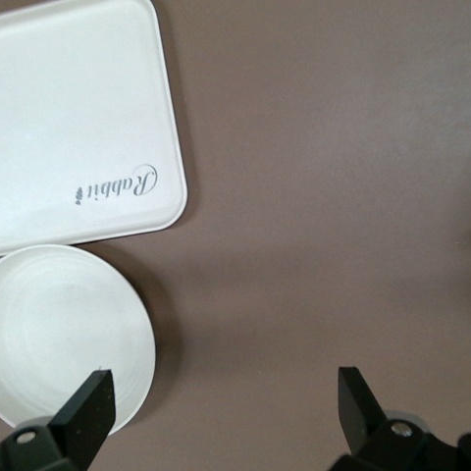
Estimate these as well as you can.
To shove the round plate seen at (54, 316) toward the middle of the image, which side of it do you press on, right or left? left
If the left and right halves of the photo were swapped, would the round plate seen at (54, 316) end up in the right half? yes
